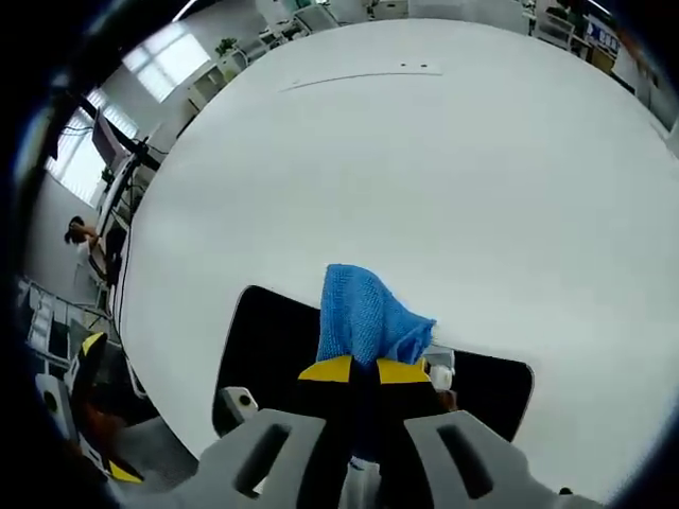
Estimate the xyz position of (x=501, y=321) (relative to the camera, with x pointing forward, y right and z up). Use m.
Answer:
(0.116, 0.097, -0.041)

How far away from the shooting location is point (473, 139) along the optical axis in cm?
17.0

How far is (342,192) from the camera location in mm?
186

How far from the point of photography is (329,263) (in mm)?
165

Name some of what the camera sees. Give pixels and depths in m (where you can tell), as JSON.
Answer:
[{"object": "mirror", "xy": [265, 339]}, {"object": "blue cleaning cloth", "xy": [366, 313], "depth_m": 0.112}]

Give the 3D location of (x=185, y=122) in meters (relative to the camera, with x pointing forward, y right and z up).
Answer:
(2.782, -3.190, 2.604)

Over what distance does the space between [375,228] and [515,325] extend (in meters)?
0.123

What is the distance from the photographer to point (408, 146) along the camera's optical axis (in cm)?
18.5

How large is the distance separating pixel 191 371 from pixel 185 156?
46.0 cm

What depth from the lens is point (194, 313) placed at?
190mm

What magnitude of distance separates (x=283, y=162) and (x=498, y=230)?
0.220 m

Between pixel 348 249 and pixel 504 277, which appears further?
pixel 348 249

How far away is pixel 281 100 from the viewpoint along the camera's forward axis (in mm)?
302

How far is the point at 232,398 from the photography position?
0.141 meters

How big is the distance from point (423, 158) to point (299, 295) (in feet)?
0.509

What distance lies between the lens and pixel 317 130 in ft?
0.758

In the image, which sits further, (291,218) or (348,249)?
(291,218)

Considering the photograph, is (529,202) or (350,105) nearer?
(529,202)
